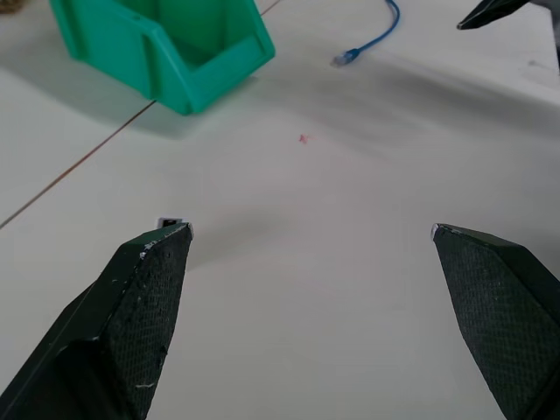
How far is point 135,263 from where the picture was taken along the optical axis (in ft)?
0.222

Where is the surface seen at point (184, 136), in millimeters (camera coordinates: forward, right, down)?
(287, -79, -62)

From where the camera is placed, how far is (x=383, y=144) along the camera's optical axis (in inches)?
12.33

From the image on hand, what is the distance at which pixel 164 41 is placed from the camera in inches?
9.48

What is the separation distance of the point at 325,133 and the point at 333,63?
0.374 ft

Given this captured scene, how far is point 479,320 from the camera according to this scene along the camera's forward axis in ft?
0.253

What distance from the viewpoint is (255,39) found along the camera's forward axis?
30.6 cm

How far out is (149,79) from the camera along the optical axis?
27.1 centimetres

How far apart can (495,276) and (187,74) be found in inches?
9.72

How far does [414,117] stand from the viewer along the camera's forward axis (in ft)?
1.127

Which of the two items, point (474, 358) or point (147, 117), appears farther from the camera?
point (147, 117)

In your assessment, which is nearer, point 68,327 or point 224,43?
point 68,327

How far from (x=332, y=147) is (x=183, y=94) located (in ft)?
0.431

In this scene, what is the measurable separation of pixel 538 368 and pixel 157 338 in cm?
7.3

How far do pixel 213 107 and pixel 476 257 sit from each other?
0.278 meters

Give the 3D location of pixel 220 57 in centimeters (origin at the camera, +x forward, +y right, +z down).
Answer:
(28.5, -4.9, -12.8)

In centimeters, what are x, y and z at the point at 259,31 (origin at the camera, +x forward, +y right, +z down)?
(29.9, -1.8, -15.7)

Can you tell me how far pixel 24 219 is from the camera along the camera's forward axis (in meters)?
0.221

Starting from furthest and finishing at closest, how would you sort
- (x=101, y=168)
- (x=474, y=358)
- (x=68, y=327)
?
1. (x=101, y=168)
2. (x=474, y=358)
3. (x=68, y=327)

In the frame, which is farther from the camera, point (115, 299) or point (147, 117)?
point (147, 117)

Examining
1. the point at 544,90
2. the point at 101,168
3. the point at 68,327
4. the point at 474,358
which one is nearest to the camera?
the point at 68,327

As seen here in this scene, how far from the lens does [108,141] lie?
27.0cm
